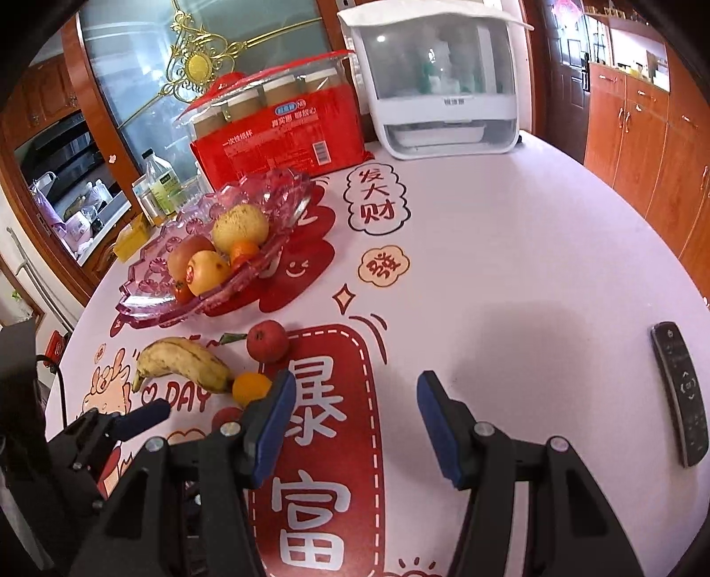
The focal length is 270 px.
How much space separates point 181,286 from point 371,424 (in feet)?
0.81

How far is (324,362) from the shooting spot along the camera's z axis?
0.21 m

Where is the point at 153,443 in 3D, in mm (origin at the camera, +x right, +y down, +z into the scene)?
(-66, 45, 62)

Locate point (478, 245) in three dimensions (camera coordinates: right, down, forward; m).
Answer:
(0.122, -0.060, 0.248)

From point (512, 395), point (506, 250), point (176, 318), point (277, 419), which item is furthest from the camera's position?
point (506, 250)

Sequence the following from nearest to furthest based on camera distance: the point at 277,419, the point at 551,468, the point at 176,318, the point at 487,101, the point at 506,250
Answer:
the point at 551,468
the point at 277,419
the point at 176,318
the point at 506,250
the point at 487,101

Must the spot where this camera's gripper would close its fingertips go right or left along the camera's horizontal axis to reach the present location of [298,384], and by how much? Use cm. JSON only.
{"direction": "left", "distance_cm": 4.5}

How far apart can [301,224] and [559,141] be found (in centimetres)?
212.8

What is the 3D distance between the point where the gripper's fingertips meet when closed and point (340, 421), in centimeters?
6.2

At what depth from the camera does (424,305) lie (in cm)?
21.9

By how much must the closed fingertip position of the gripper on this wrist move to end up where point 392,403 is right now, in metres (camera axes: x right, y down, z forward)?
(0.024, 0.029, 0.044)

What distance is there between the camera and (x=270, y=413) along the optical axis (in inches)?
3.45

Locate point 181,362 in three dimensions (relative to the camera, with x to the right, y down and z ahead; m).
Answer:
(-0.153, 0.050, 0.199)

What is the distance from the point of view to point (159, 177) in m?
0.46

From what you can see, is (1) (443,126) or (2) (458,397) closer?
(2) (458,397)

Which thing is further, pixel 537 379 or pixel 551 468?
pixel 537 379

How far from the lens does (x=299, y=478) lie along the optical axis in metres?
0.15

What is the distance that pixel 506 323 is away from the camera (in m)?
0.19

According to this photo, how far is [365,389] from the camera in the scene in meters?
0.18

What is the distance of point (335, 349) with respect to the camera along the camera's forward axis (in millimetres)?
211

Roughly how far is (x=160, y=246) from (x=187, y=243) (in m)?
0.09

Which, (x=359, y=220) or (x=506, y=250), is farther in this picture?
(x=359, y=220)

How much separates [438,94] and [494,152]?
149 millimetres

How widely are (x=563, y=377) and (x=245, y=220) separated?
343 mm

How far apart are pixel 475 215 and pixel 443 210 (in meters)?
0.04

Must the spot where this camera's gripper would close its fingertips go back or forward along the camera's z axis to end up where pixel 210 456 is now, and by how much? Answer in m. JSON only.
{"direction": "back", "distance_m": 0.067}

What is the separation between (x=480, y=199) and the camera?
299mm
